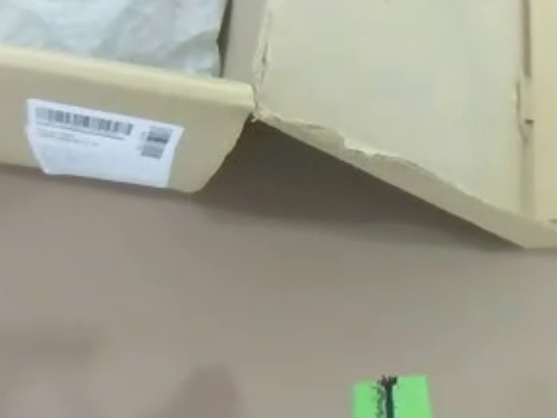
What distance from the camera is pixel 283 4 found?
210 millimetres

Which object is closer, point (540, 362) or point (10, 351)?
point (10, 351)

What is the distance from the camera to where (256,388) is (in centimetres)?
29.9

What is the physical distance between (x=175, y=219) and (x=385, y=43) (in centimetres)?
11.9

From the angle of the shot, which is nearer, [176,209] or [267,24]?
[267,24]

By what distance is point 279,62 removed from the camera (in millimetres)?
207

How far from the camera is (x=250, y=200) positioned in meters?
0.32

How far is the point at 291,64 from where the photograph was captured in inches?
8.29

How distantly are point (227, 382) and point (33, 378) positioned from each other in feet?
0.27

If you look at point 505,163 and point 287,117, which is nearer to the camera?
point 287,117

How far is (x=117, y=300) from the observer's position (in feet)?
0.95

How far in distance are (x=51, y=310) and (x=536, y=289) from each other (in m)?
0.24

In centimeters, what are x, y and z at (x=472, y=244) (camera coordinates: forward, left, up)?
(34.3, -9.8, -1.8)

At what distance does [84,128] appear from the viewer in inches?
8.80

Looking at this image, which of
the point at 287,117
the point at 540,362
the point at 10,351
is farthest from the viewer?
the point at 540,362

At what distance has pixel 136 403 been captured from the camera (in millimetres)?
283

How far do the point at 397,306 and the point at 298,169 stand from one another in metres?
0.08

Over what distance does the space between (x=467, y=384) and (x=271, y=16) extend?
21.0 centimetres

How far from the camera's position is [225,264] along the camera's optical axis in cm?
30.6

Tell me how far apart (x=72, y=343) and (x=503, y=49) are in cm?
26.2

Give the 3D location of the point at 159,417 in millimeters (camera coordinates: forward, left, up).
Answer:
(284, 52, -87)

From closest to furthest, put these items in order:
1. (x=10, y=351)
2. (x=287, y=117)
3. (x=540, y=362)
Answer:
1. (x=287, y=117)
2. (x=10, y=351)
3. (x=540, y=362)

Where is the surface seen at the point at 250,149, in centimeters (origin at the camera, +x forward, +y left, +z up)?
(32.0, 1.3, 2.7)
